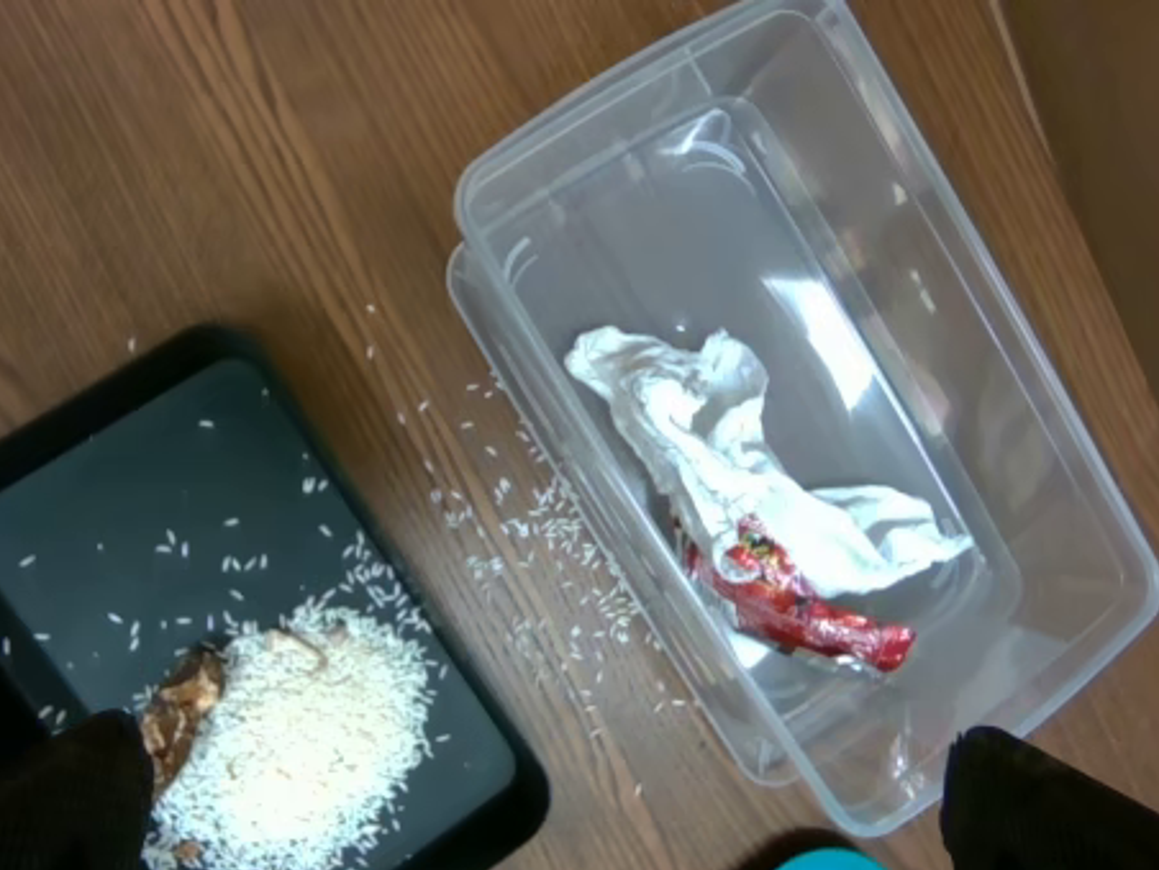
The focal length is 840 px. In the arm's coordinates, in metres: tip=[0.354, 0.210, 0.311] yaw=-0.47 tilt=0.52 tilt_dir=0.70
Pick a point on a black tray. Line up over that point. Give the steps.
Black tray: pixel (180, 450)
Going straight down, the gripper lands at: (409, 545)
Error right in the picture ≈ -0.104 m
Error up in the picture ≈ 0.045 m
Picture right, in the arm's axes = (cos(yaw), sin(yaw)) = (cos(-0.47), sin(-0.47)) = (0.892, -0.453)
Picture up, in the arm's axes = (-sin(yaw), cos(yaw)) = (0.453, 0.892)
Move = error right · picture right + error up · picture up = -0.104 · (0.892, -0.453) + 0.045 · (0.453, 0.892) = (-0.072, 0.087) m
Goal = tip + move = (0.354, 0.210) + (-0.072, 0.087) = (0.282, 0.297) m
Distance to move = √((-0.072)² + 0.087²) = 0.113 m
Lined up before the move (within 0.02 m)? 0.113 ≥ 0.02, so no
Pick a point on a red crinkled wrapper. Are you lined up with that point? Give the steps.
Red crinkled wrapper: pixel (785, 614)
Going straight down, the gripper lands at: (409, 545)
Error right in the picture ≈ 0.180 m
Error up in the picture ≈ -0.033 m
Picture right, in the arm's axes = (cos(yaw), sin(yaw)) = (cos(-0.47), sin(-0.47)) = (0.892, -0.453)
Picture up, in the arm's axes = (-sin(yaw), cos(yaw)) = (0.453, 0.892)
Move = error right · picture right + error up · picture up = 0.180 · (0.892, -0.453) + (-0.033) · (0.453, 0.892) = (0.146, -0.111) m
Goal = tip + move = (0.354, 0.210) + (0.146, -0.111) = (0.500, 0.099) m
Distance to move = √(0.146² + (-0.111)²) = 0.183 m
Lined up (within 0.02 m)? 0.183 ≥ 0.02, so no
